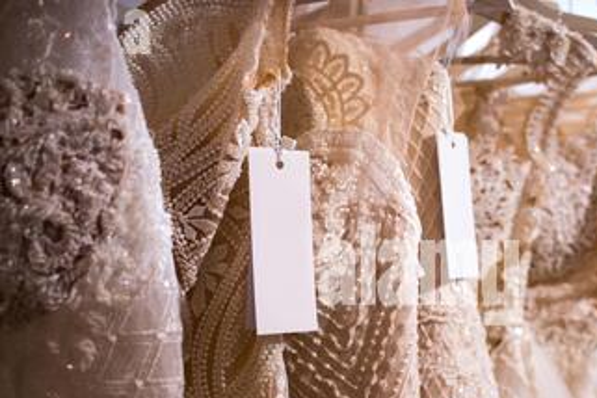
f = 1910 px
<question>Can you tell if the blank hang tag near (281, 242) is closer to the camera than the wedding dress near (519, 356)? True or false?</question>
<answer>true</answer>
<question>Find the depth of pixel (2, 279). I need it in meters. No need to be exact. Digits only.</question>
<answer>1.21</answer>
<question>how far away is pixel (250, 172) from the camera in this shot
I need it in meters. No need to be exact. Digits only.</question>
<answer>1.36</answer>
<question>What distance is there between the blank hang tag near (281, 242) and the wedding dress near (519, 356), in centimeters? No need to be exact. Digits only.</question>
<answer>51</answer>
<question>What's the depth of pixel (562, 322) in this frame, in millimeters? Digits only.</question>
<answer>1997</answer>
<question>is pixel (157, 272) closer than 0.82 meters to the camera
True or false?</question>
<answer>false</answer>
